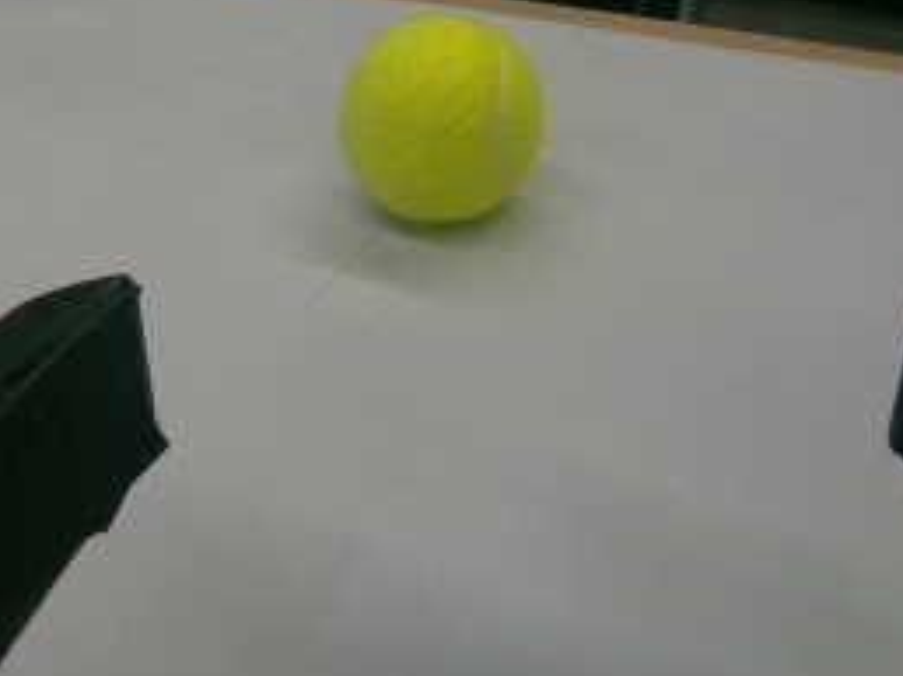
The true width of the yellow tennis ball is 6.3 centimeters.
The camera sees the yellow tennis ball at a depth of 21.9 centimeters.
